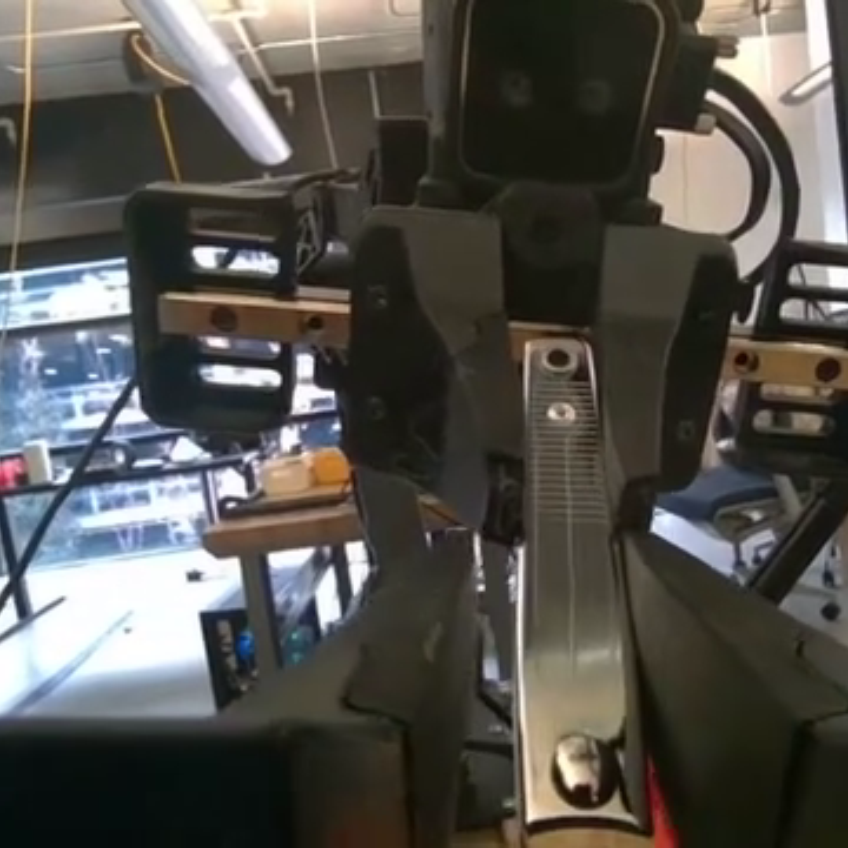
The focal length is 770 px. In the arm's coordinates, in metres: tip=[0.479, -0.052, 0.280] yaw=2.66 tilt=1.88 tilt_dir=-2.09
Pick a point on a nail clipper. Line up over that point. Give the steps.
Nail clipper: at (550, 542)
Going straight down, the gripper lands at: (560, 563)
Error right in the image ≈ -0.002 m
Error up in the image ≈ -0.005 m, after correcting for the viewing angle (in raw pixels, the point is above the landing spot)
Image right, in the arm's axes = (cos(yaw), sin(yaw)) = (cos(2.66), sin(2.66)) = (-0.886, 0.463)
Image up, in the arm's axes = (-sin(yaw), cos(yaw)) = (-0.463, -0.886)
Move = error right * image right + error up * image up = -0.002 * (-0.886, 0.463) + (-0.005) * (-0.463, -0.886) = (0.004, 0.004) m
New position = tip + move = (0.479, -0.052) + (0.004, 0.004) = (0.483, -0.048) m
Length of the move = sqrt(0.004^2 + 0.004^2) = 0.006 m
Already lined up (within 0.02 m)? 0.006 < 0.02, so yes
